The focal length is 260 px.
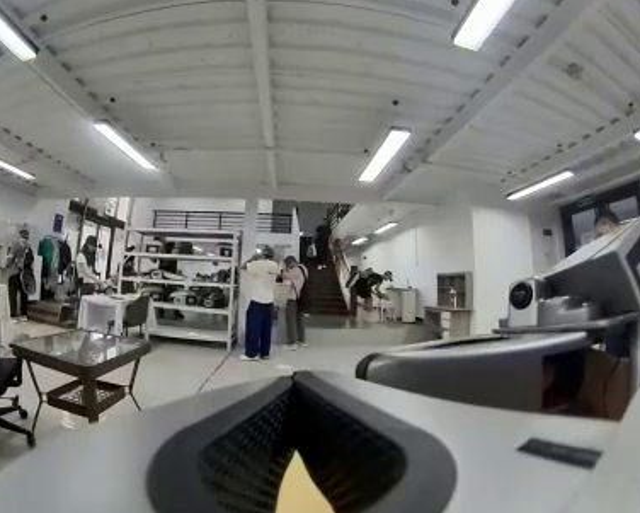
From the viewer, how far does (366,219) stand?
16.568ft

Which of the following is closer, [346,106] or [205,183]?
[346,106]

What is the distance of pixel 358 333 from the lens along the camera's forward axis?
4063mm

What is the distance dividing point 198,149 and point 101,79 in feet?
4.41

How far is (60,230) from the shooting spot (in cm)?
376.0

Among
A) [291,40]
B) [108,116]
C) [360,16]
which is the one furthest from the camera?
[108,116]

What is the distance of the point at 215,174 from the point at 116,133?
195.9 centimetres

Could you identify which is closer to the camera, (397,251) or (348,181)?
(348,181)

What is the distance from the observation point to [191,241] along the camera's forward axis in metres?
3.62

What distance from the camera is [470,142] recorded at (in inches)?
103.46

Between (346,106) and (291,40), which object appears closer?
(291,40)

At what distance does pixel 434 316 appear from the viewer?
4.15 m

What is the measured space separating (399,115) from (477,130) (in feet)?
2.95

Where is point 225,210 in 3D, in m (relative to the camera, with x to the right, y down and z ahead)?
(-1.735, -0.859, 4.465)

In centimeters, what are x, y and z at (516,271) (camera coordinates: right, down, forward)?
(309.7, 25.1, 359.1)

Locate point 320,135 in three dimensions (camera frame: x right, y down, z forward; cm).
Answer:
(3.2, -136.6, 273.0)

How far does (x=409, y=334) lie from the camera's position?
418.7 cm

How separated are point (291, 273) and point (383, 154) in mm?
2063

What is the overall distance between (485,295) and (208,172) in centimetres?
463.1

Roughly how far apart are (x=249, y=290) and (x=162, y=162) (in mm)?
2249

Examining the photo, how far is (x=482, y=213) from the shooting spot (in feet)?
11.99

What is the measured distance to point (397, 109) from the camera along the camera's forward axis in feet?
7.33

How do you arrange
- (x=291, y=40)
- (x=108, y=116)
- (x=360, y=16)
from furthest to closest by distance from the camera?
(x=108, y=116) > (x=291, y=40) > (x=360, y=16)
